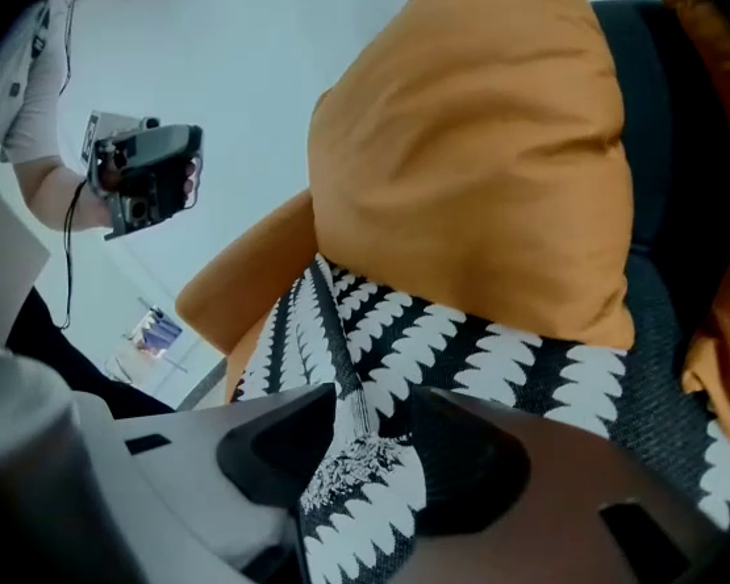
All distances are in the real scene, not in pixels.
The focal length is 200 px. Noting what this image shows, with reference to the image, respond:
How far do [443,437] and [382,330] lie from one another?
140 mm

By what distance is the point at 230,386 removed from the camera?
329mm

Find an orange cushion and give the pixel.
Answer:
[480, 154]

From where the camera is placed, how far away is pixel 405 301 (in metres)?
0.225

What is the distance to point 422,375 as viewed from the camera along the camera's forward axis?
15.4 cm

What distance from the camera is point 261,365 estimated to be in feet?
0.850

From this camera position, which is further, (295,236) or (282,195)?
(282,195)

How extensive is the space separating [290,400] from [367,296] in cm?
20.4

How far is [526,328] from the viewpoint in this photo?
133mm

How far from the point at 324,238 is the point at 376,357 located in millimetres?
265

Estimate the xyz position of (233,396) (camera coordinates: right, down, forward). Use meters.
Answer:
(-0.188, 0.150, 0.241)

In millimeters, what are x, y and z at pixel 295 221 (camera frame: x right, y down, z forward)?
(-162, -160, 431)

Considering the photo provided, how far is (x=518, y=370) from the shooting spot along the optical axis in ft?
0.384

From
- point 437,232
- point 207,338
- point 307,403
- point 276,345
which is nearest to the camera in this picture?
point 307,403

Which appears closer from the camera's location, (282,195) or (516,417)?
(516,417)

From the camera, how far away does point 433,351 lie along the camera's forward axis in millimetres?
164

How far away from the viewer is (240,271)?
39.3 cm

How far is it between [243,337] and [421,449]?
1.499ft
